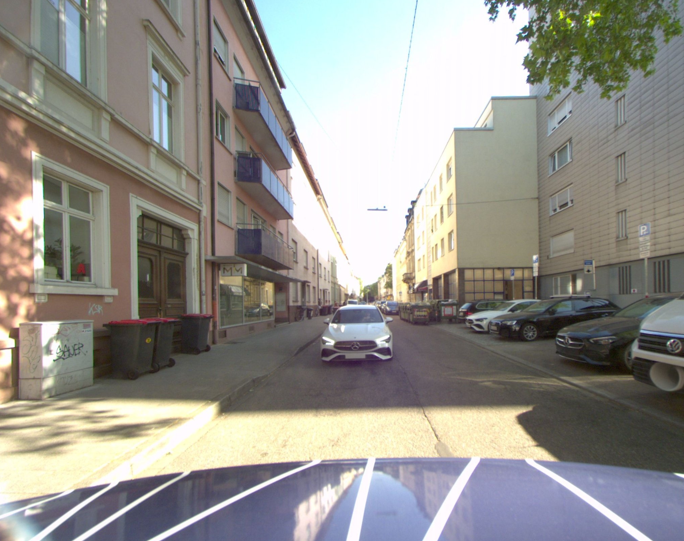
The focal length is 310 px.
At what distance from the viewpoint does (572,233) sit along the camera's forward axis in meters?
17.9

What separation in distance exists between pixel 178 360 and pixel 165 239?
11.5 feet

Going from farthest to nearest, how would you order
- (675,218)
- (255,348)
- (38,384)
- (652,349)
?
(675,218) > (255,348) > (38,384) > (652,349)

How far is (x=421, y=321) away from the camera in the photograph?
18697mm

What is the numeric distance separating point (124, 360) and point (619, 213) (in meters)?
20.0

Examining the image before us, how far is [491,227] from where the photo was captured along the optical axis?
851 inches

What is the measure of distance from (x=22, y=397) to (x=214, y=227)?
277 inches

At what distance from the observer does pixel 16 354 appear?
15.2 feet

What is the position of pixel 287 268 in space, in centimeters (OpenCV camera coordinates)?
(-267, -2, 1614)

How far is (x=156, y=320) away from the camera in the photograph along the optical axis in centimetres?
794

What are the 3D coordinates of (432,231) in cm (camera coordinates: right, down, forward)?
(907, -382, 3006)

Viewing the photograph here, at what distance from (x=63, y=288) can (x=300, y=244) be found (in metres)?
18.1

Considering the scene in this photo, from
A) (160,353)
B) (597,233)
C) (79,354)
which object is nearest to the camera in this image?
(79,354)

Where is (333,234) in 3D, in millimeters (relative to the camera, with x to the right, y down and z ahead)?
(-970, -5066, 45954)

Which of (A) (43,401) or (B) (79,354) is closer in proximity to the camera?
(A) (43,401)

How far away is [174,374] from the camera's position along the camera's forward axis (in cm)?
679

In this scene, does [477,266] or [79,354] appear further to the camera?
[477,266]

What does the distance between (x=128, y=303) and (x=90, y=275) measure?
2.92 feet

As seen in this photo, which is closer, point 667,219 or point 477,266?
point 667,219

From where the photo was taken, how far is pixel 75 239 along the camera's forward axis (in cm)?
638

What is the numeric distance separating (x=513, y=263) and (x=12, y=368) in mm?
23793

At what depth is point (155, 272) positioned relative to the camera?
8.12 meters

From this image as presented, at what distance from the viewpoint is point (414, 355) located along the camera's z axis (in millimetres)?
8853
